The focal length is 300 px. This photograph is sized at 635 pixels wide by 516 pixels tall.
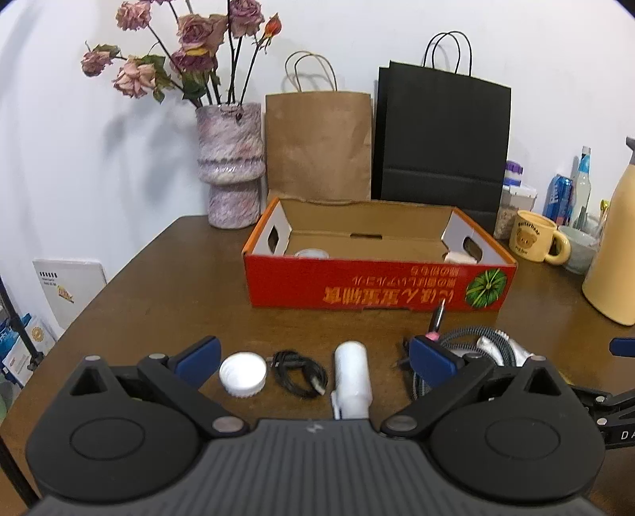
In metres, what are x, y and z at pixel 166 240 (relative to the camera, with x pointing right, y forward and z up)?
(-0.290, 0.522, 0.048)

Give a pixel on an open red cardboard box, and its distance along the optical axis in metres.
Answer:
[377,286], 0.325 metres

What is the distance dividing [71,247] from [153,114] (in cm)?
54.2

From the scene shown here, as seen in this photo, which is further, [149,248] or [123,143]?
[123,143]

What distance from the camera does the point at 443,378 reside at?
0.102m

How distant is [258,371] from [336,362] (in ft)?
0.225

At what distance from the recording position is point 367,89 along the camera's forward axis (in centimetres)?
53.0

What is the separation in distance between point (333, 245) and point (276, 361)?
0.962 feet

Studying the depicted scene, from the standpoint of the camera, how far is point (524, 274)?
0.434 metres

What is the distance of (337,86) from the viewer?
1.740 feet

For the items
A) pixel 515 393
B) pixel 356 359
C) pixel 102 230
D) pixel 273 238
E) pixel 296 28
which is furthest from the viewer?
pixel 102 230

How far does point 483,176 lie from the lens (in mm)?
492

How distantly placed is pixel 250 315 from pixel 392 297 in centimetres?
16.6

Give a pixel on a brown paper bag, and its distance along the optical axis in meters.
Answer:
(318, 147), 0.534 meters

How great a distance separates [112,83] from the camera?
0.508 metres

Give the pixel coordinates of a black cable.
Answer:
(300, 373)

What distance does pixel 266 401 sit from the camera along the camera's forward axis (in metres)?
0.232

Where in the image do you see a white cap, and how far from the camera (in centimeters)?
(243, 374), 23.8 centimeters

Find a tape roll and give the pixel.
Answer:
[312,253]

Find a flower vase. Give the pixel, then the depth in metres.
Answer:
(230,159), 0.488 metres

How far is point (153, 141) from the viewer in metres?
0.590

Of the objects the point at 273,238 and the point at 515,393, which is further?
the point at 273,238

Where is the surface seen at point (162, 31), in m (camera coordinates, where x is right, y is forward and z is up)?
(-0.352, 0.452, 0.539)
